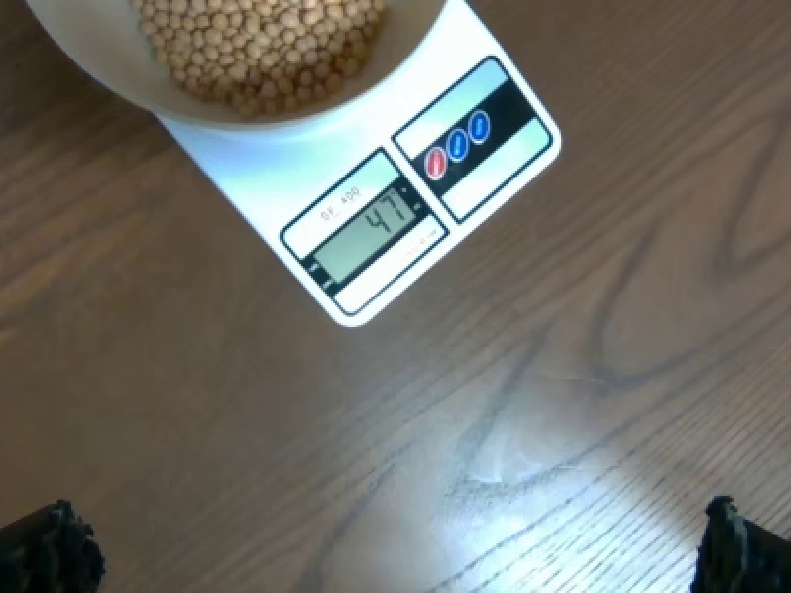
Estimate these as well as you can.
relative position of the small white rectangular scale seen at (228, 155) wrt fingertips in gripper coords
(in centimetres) left by 8.2, up by 0.9, forward by 23.9
